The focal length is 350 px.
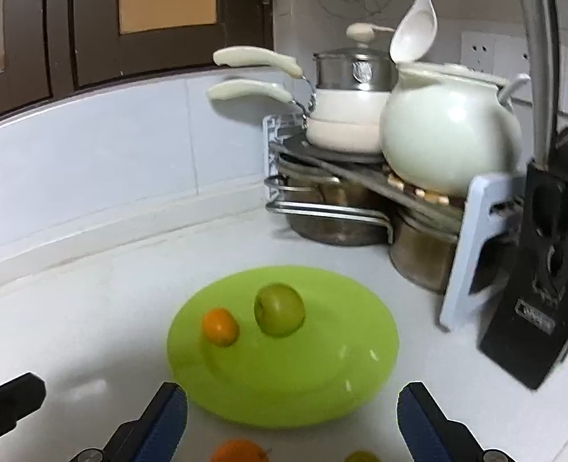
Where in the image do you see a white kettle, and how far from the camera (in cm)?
(451, 133), 28.9 cm

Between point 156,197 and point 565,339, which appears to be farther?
point 156,197

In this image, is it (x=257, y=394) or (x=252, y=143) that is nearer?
(x=257, y=394)

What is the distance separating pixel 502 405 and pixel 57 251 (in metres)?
0.629

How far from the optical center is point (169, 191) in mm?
570

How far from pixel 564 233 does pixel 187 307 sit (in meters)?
0.360

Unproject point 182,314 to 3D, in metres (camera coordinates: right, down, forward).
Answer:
(-0.106, 0.084, 0.352)

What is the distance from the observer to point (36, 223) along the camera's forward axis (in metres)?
0.471

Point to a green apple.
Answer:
[280, 310]

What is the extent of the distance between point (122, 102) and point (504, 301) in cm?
55.8

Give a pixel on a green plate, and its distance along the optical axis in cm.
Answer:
(333, 377), 28.6 cm

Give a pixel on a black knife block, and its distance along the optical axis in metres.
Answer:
(557, 274), 0.228 metres

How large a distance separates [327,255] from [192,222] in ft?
0.800

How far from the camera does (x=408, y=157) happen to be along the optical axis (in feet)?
1.094

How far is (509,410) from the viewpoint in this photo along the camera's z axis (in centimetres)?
23.9

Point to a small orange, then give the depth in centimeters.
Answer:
(220, 327), 32.0 centimeters

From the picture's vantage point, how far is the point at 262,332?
34.0 centimetres

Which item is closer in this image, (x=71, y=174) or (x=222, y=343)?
(x=222, y=343)

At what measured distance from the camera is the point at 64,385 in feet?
0.920

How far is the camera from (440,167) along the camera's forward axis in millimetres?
309

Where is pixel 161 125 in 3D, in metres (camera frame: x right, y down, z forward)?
(-0.192, -0.172, 0.522)

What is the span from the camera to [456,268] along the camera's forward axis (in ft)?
0.975
